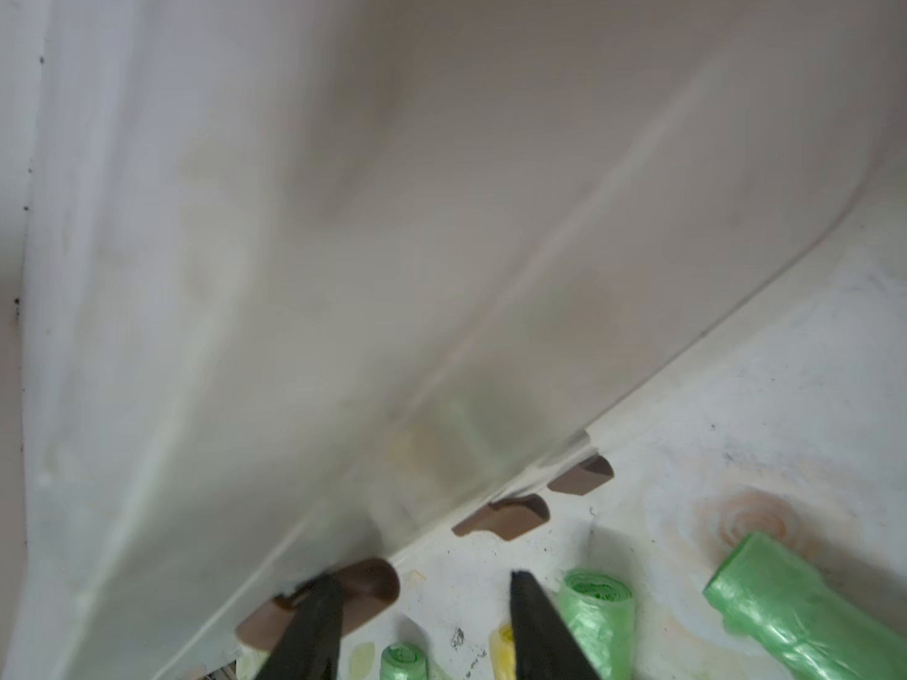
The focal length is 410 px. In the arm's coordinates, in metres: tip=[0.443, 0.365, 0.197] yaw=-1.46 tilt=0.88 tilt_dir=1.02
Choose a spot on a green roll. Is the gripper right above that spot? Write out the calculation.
Green roll: pixel (846, 657)
Going straight down, the gripper lands at: (656, 463)
Offset right in the picture ~ 0.072 m
Offset up in the picture ~ -0.054 m
Picture right, in the arm's axes = (cos(yaw), sin(yaw)) = (cos(-1.46), sin(-1.46)) = (0.111, -0.994)
Picture up, in the arm's axes = (-sin(yaw), cos(yaw)) = (0.994, 0.111)
Move = offset right * picture right + offset up * picture up = 0.072 * (0.111, -0.994) + (-0.054) * (0.994, 0.111) = (-0.046, -0.078) m
Target = tip + move = (0.443, 0.365) + (-0.046, -0.078) = (0.397, 0.287) m
Distance to move = sqrt((-0.046)**2 + (-0.078)**2) = 0.091 m
Lined up (within 0.02 m)? 0.091 >= 0.02, so no
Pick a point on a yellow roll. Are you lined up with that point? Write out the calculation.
Yellow roll: pixel (502, 665)
Going straight down, the gripper lands at: (656, 463)
Offset right in the picture ~ -0.076 m
Offset up in the picture ~ -0.119 m
Picture right, in the arm's axes = (cos(yaw), sin(yaw)) = (cos(-1.46), sin(-1.46)) = (0.111, -0.994)
Picture up, in the arm's axes = (-sin(yaw), cos(yaw)) = (0.994, 0.111)
Move = offset right * picture right + offset up * picture up = -0.076 * (0.111, -0.994) + (-0.119) * (0.994, 0.111) = (-0.127, 0.062) m
Target = tip + move = (0.443, 0.365) + (-0.127, 0.062) = (0.316, 0.427) m
Distance to move = sqrt((-0.127)**2 + 0.062**2) = 0.141 m
Lined up (within 0.02 m)? 0.141 >= 0.02, so no
